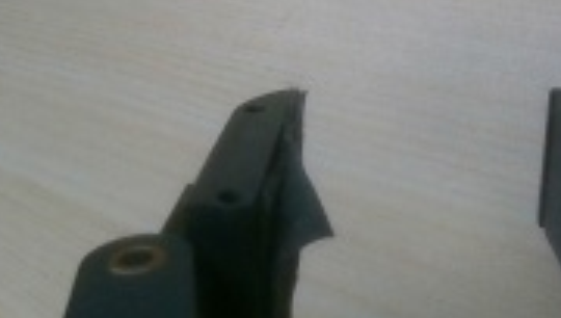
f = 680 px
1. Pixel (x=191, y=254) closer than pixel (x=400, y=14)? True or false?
true
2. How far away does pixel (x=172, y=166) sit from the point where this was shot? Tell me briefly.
Close to 187 mm.
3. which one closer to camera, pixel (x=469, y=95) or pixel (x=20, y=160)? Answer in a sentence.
It's pixel (x=469, y=95).
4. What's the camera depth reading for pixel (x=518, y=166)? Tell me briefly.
Depth: 139 mm.
